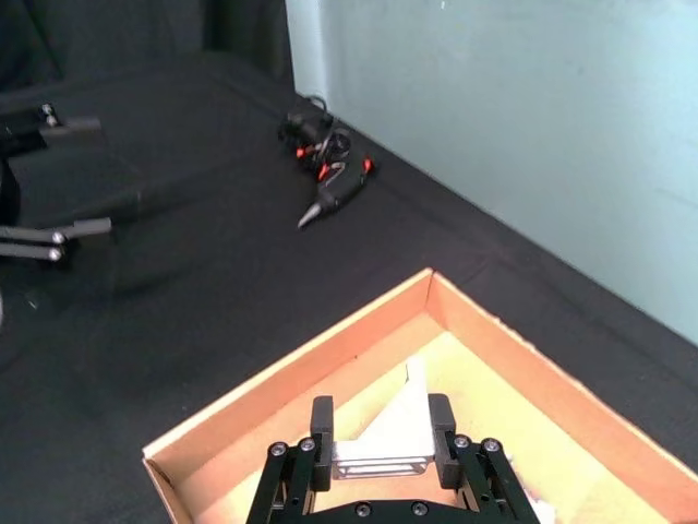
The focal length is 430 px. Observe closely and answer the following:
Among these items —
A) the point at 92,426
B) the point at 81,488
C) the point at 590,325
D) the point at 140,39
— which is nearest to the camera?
the point at 81,488

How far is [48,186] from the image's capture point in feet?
1.378

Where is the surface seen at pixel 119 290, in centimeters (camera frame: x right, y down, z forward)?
(-17.6, 2.2, 32.8)

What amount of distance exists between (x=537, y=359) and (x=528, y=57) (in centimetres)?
50.5

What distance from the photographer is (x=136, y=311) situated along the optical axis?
0.315 m

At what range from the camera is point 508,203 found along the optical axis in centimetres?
73.4

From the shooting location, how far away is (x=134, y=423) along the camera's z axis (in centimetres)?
25.7

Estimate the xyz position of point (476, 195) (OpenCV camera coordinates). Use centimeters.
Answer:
(23.4, -12.3, 78.8)

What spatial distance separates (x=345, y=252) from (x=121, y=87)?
1.443ft

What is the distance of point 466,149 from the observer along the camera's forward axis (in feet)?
2.485

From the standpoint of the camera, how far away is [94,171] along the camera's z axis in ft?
1.441

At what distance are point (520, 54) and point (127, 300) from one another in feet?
1.943

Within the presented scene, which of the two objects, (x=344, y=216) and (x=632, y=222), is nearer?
(x=344, y=216)

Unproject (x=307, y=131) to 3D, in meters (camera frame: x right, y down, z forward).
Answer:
(-0.041, -0.132, 0.431)

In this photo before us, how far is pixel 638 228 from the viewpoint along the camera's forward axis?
0.576 meters

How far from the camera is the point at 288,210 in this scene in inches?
15.86

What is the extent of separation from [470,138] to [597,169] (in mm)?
221

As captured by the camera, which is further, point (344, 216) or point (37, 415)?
point (344, 216)

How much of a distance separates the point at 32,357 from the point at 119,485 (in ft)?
0.386

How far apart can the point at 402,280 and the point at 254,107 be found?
0.335 meters

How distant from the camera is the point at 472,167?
0.765 metres

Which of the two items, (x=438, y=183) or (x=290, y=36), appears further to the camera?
(x=290, y=36)

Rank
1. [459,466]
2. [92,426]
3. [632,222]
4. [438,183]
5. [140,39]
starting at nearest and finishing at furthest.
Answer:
[459,466]
[92,426]
[438,183]
[632,222]
[140,39]
